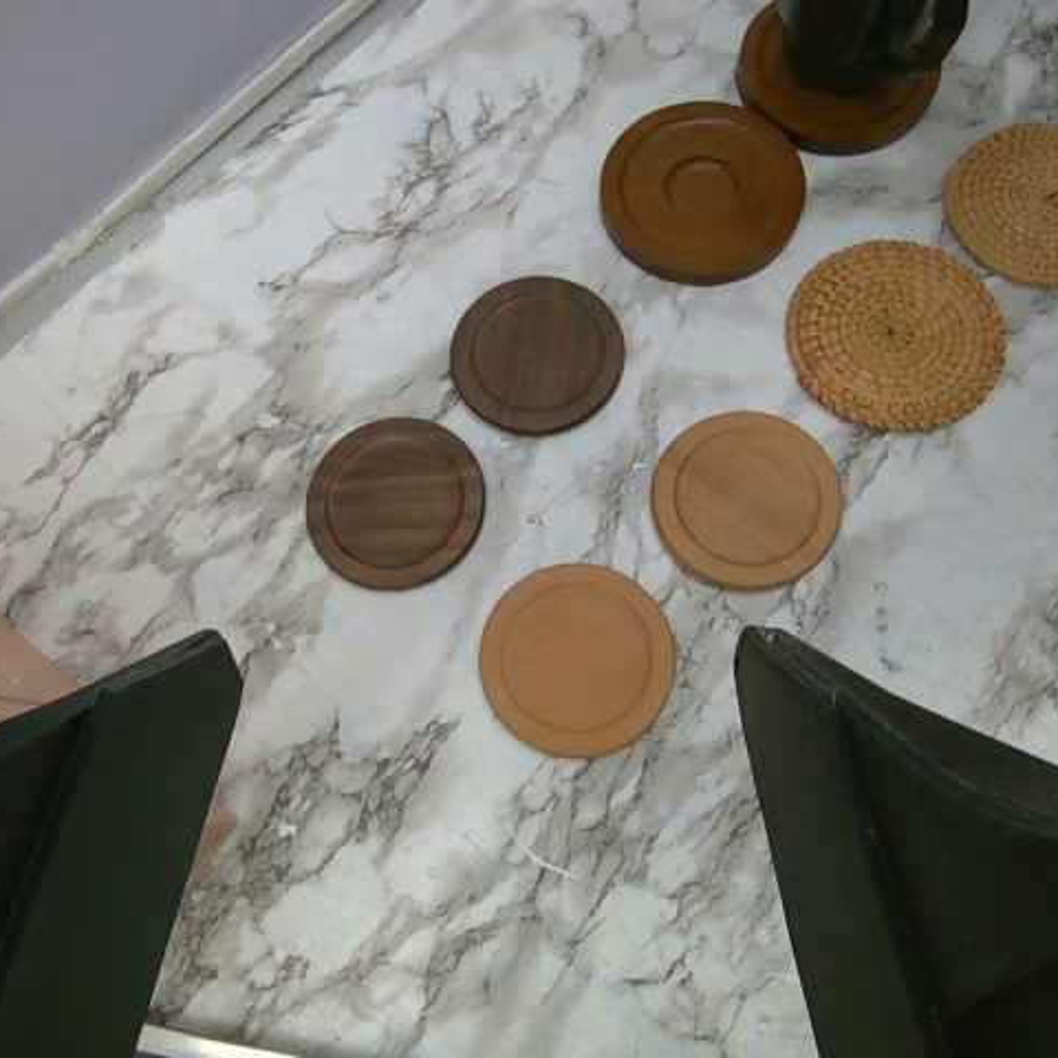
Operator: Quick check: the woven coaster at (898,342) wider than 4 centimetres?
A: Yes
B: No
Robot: A
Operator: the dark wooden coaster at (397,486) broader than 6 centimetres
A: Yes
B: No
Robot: A
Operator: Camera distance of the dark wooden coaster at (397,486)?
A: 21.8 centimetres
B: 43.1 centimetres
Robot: B
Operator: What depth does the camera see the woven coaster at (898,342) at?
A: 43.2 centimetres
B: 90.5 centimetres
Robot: A
